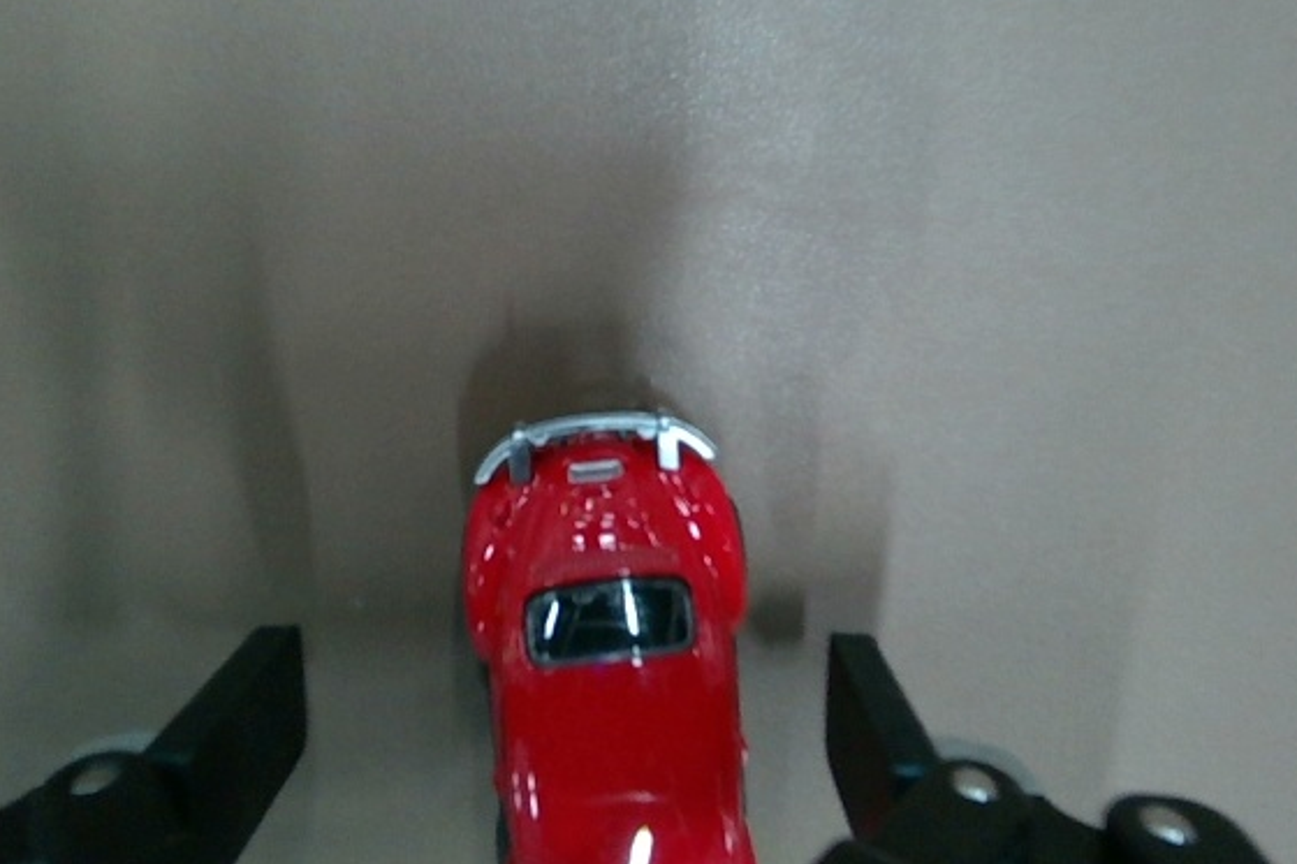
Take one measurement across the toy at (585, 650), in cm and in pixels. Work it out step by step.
True size ≈ 3.8 cm
Opposite edges: (478, 655), (733, 645)
Apparent size = √((733 − 478)² + (655 − 645)²) = 255 px
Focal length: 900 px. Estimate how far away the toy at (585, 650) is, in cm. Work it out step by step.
Distance from the camera = focal length × true size / apparent size = 900 × 3.8 / 255 = 13.4 cm
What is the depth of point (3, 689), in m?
0.153
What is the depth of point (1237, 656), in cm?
17.5
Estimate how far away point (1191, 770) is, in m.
0.179
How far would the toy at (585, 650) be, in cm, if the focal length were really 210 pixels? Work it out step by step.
Distance from the camera = focal length × true size / apparent size = 210 × 3.8 / 255 = 3.1 cm
